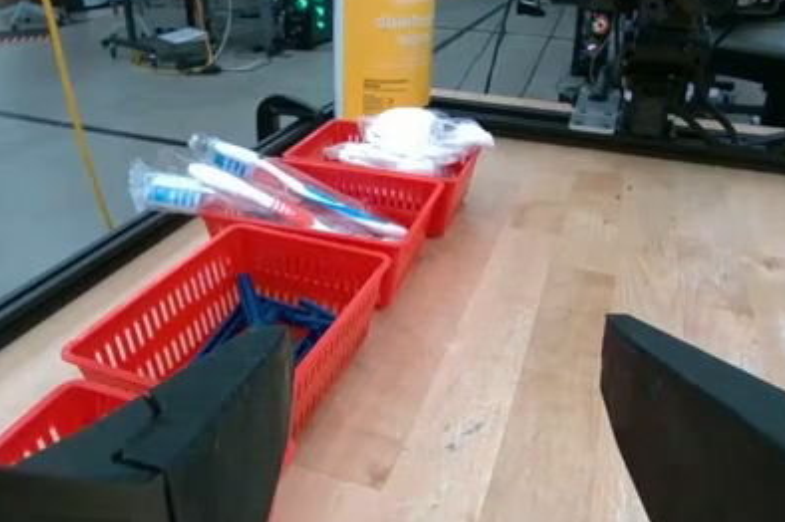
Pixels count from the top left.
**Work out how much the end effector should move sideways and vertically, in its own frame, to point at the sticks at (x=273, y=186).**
0.095 meters to the left, 0.082 meters down.

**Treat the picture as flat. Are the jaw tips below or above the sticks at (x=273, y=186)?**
Below.

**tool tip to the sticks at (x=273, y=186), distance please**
Approx. 0.385 meters.

